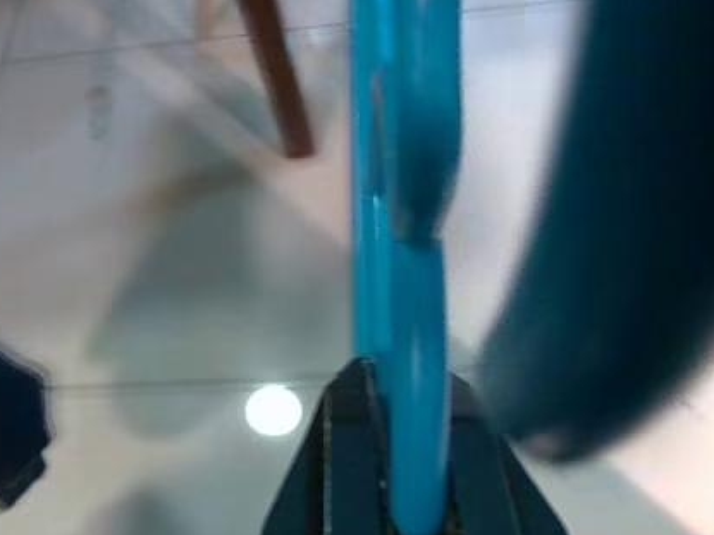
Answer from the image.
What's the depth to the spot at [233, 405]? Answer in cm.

I'd say 83.3 centimeters.

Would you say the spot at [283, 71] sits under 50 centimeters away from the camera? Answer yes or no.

no

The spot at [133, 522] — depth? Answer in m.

It's 0.796 meters away.

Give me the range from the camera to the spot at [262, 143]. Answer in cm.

The camera is 100.2 centimeters from the spot at [262, 143].

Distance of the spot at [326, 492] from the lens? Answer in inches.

2.8 inches.

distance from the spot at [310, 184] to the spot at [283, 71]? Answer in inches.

They're about 6.5 inches apart.

